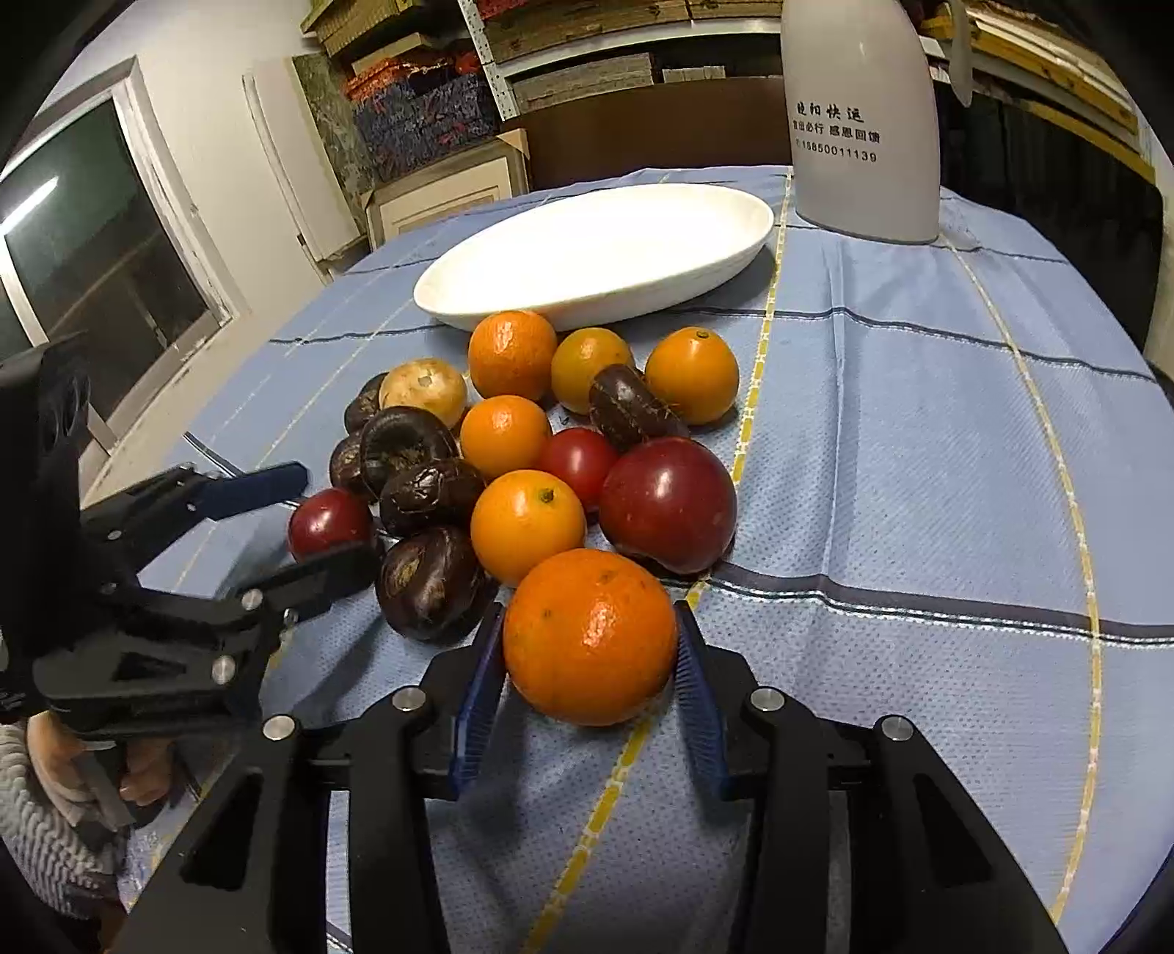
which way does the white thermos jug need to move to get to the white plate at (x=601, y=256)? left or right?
left

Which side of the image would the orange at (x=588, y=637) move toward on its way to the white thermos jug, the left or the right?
right

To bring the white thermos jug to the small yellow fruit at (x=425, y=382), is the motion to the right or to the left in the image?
left

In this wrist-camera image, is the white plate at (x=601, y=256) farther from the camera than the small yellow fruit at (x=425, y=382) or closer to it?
farther

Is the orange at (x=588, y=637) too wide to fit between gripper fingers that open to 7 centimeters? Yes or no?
no

